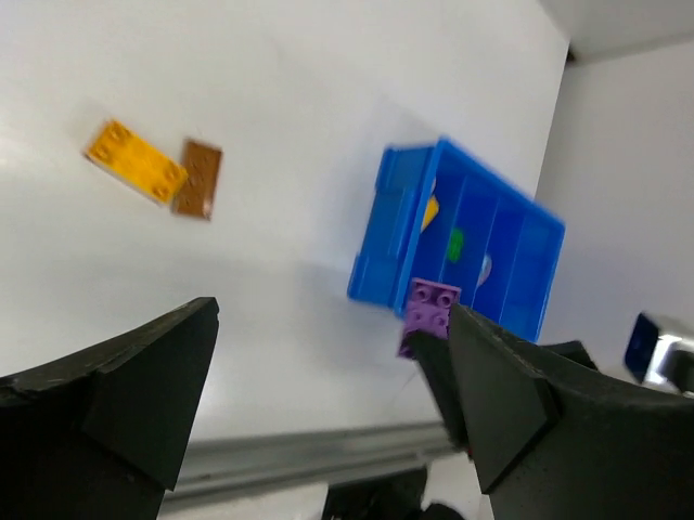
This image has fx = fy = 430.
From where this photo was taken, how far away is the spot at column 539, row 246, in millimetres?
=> That's 679 millimetres.
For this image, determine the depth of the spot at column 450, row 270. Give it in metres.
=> Around 0.60 metres.
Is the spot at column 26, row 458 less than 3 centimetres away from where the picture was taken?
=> No
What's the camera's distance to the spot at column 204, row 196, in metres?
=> It's 0.37 metres away.
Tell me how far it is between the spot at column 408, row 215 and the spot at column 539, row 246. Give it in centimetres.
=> It comes to 34 centimetres.
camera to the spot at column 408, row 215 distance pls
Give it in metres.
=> 0.45 metres from the camera.
